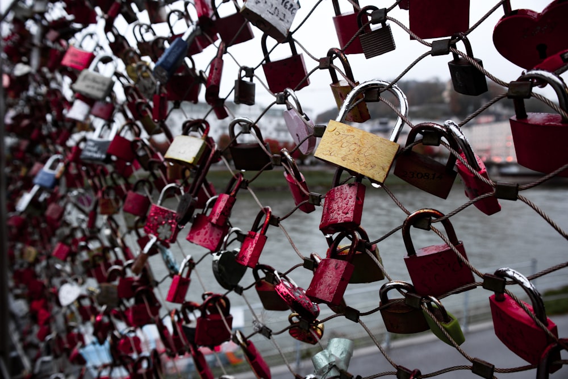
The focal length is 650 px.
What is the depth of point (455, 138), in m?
0.414
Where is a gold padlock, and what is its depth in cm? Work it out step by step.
Location: (360, 141)
Edge pixels: (345, 168), (393, 85)
Size in pixels = √((393 − 345)² + (168 − 85)²) = 96 px
Real size ≈ 6.4 cm
Depth = focal length × real size / size in pixels = 650 × 6.4 / 96 = 43.3 cm
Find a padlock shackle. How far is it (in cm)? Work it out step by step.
Location: (376, 86)
Edge pixels: (346, 96), (408, 110)
Size in pixels = √((408 − 346)² + (110 − 96)²) = 64 px
Real size ≈ 4.5 cm
Depth = focal length × real size / size in pixels = 650 × 4.5 / 64 = 45.7 cm
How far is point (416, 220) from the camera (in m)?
0.448
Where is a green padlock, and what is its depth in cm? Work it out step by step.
Location: (443, 321)
Edge pixels: (424, 296), (460, 344)
Size in pixels = √((460 − 424)² + (344 − 296)²) = 60 px
Real size ≈ 4.1 cm
Depth = focal length × real size / size in pixels = 650 × 4.1 / 60 = 44.4 cm
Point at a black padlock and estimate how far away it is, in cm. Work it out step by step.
Location: (466, 70)
Edge pixels: (455, 33), (473, 95)
Size in pixels = √((473 − 455)² + (95 − 33)²) = 65 px
Real size ≈ 4.3 cm
Depth = focal length × real size / size in pixels = 650 × 4.3 / 65 = 43.0 cm
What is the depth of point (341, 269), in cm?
45.3
